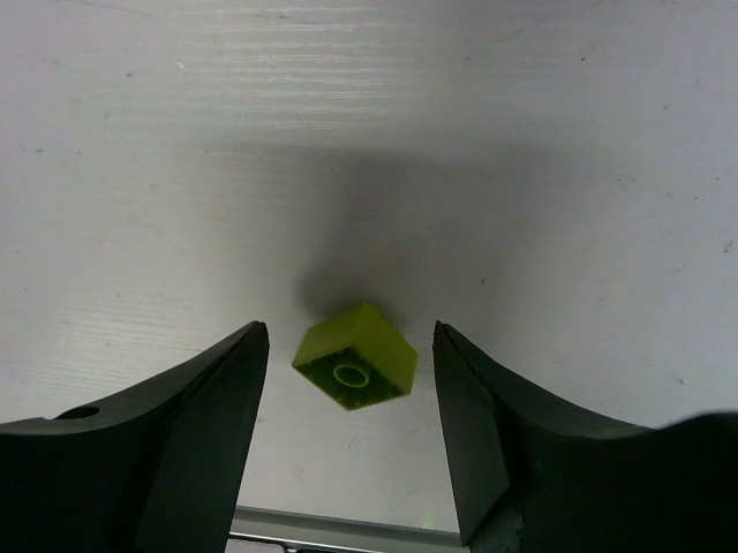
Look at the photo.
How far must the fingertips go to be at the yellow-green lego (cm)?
0.7 cm.
